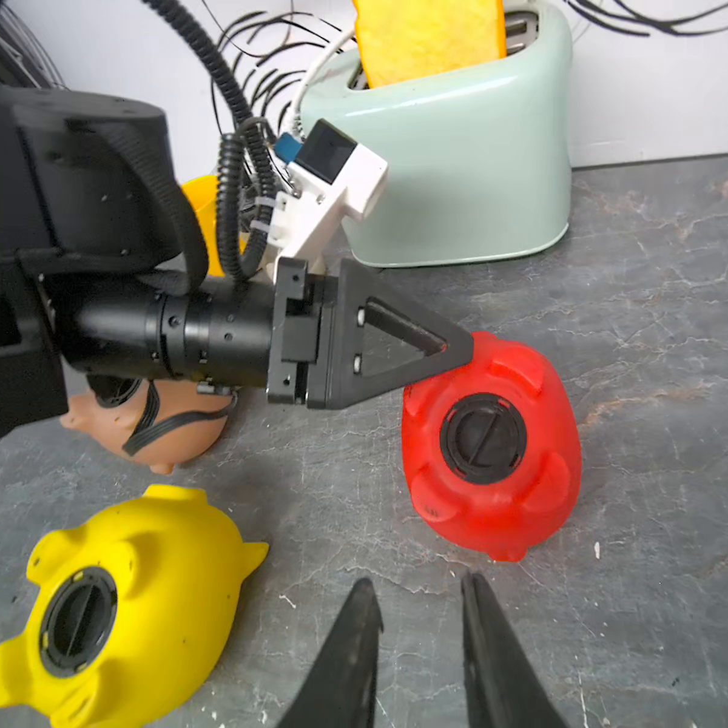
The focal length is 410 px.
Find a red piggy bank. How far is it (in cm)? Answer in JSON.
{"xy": [492, 441], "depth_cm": 20.7}
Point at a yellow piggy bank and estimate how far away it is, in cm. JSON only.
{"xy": [126, 605], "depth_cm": 20.5}
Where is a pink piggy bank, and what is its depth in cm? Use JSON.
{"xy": [164, 434], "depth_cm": 30.9}
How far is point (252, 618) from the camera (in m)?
0.278
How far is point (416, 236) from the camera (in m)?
0.387
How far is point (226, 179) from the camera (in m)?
0.173
